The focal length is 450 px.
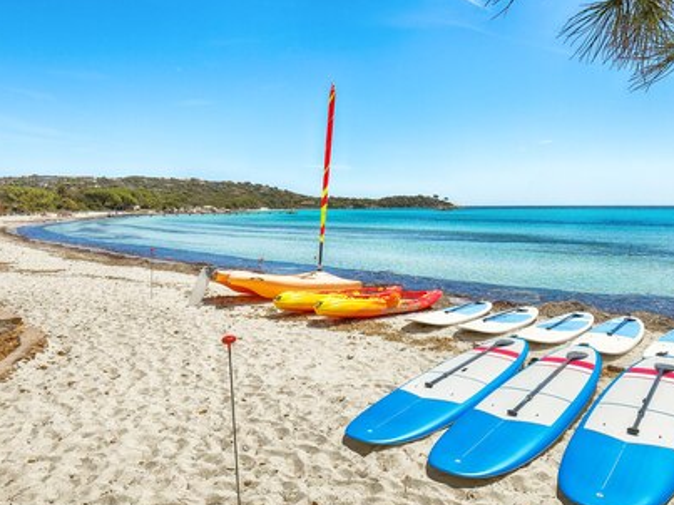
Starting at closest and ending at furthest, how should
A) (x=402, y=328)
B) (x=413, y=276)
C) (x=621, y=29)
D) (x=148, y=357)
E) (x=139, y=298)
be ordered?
(x=621, y=29)
(x=148, y=357)
(x=402, y=328)
(x=139, y=298)
(x=413, y=276)

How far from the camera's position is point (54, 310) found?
11042mm

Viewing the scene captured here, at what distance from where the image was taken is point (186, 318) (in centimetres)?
1046

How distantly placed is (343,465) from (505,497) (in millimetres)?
1462

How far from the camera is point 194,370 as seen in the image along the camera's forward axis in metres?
7.02

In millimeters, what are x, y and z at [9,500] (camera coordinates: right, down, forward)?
(-2426, 1879, 3963)

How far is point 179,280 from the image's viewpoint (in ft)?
57.9

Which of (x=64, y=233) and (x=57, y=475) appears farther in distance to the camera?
(x=64, y=233)

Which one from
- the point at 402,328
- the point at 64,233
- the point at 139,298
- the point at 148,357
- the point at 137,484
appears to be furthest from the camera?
the point at 64,233

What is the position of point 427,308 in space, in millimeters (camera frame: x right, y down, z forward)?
(2534, 1519, 12108)

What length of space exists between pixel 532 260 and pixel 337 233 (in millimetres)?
30251

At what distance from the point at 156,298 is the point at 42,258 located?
46.0 ft

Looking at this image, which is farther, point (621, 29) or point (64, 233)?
point (64, 233)

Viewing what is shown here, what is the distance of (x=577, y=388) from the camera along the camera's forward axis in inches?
206

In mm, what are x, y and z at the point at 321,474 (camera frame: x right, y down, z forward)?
(-89, 1954, 4151)

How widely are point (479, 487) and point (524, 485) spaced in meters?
0.39

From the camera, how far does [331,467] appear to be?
14.0 ft

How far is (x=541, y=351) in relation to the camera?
7.86m

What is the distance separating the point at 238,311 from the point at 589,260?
2317cm

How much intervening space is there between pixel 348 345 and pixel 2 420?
4.74 m

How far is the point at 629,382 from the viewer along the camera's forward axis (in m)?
5.27

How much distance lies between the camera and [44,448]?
478 centimetres

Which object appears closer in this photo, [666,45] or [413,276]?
[666,45]
